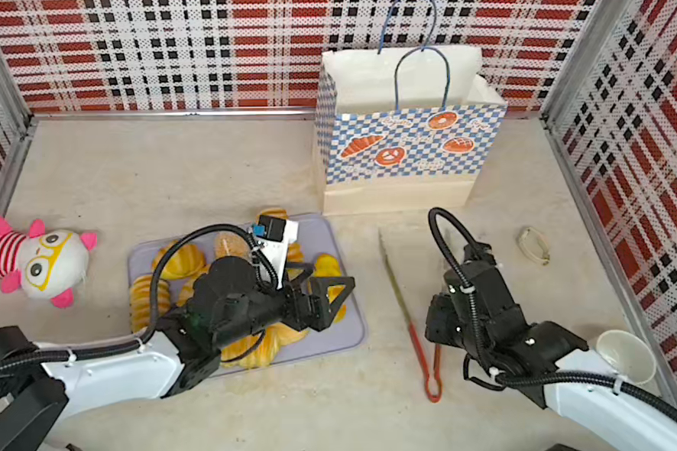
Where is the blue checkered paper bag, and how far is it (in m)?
(405, 121), 0.888 m
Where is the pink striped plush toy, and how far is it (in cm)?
(40, 261), 91.7 cm
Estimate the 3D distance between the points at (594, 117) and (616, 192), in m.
0.164
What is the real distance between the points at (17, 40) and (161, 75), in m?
0.292
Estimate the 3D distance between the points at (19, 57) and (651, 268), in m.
1.254
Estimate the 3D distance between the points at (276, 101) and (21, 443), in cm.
94.9
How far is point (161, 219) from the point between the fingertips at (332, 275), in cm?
40.2
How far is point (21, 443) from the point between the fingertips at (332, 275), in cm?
46.7
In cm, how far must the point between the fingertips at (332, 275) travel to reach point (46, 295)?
47.3
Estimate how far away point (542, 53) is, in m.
1.156
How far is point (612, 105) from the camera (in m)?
1.069
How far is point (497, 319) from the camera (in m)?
0.647
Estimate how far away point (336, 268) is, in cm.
97.2
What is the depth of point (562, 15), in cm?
108.4
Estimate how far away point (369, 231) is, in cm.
102.0
